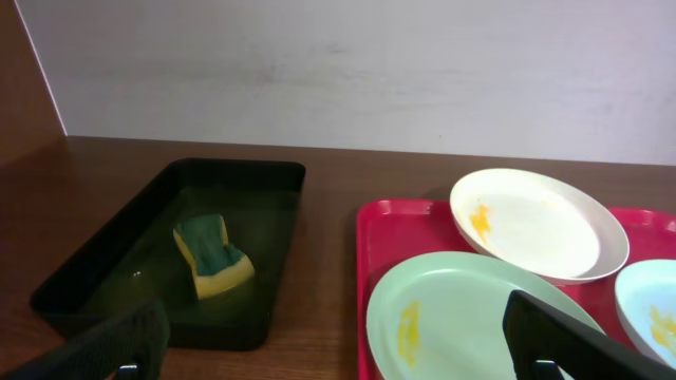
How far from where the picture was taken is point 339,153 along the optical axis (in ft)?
2.010

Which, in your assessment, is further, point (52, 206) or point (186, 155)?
point (186, 155)

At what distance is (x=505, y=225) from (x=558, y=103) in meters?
0.297

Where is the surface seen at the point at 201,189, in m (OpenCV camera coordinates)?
(-0.194, -0.002, 0.484)

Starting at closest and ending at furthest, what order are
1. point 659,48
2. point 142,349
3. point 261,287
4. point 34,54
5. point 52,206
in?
point 142,349 → point 261,287 → point 52,206 → point 659,48 → point 34,54

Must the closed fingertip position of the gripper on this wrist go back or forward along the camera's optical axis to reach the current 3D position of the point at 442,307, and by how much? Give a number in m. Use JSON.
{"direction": "forward", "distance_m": 0.214}

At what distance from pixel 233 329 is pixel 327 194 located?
26.2cm

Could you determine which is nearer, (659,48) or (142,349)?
(142,349)

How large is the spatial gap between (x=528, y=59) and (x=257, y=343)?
559mm

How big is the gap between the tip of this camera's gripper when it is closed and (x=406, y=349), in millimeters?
207

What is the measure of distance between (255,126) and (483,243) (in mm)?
431

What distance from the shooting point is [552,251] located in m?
0.378

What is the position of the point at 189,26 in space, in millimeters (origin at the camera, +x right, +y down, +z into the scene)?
(-238, -263, 544)

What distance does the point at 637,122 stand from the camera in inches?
22.66

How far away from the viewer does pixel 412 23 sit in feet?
1.714

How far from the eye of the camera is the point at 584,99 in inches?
22.12

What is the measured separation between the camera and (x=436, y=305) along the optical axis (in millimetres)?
312

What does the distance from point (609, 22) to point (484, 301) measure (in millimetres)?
481

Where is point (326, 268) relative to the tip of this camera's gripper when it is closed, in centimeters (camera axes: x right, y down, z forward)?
(-1.1, 4.7, 26.1)

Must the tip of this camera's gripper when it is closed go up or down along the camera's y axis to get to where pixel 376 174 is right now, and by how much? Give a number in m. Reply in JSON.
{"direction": "up", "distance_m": 0.060}

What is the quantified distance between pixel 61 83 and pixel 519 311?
777 mm

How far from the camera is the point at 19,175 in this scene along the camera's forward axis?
51.0cm

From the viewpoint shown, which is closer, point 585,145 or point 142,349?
point 142,349

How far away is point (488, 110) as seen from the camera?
1.907ft

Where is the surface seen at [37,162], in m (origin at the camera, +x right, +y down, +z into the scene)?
(-0.492, -0.048, 0.554)

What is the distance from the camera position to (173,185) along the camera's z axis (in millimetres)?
462

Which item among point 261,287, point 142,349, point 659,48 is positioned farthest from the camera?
point 659,48
